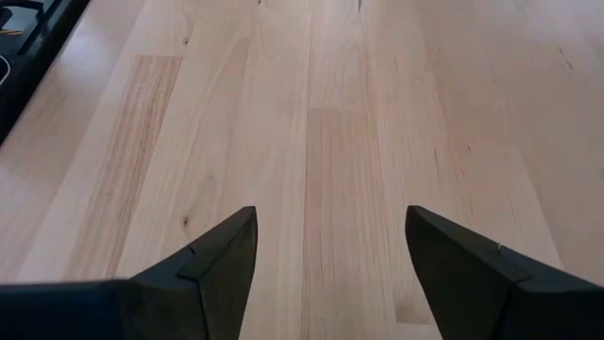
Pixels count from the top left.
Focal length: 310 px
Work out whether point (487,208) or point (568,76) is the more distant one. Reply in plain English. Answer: The more distant is point (568,76).
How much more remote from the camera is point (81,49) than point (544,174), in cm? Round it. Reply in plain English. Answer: Approximately 4cm.
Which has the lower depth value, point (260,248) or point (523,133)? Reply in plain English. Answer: Should be point (260,248).
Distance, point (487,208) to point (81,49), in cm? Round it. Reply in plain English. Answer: 30cm
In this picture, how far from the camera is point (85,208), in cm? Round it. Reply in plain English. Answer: Close to 17cm.
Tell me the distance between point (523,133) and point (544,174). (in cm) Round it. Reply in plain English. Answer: Looks like 3cm.
